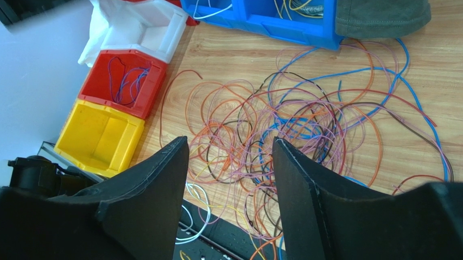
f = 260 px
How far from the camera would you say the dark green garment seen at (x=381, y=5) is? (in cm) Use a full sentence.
The dark green garment seen at (x=381, y=5) has a depth from the camera of 25.5 cm.
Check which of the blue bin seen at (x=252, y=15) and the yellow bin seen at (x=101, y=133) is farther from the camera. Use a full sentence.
Of the blue bin seen at (x=252, y=15) and the yellow bin seen at (x=101, y=133), the camera is farther from the yellow bin.
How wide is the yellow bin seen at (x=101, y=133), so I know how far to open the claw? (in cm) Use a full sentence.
Measured across, the yellow bin seen at (x=101, y=133) comes to 12.8 cm.
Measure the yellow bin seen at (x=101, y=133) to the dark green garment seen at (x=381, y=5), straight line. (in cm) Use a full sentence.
A straight line from the yellow bin seen at (x=101, y=133) to the dark green garment seen at (x=381, y=5) would be 58.9 cm long.
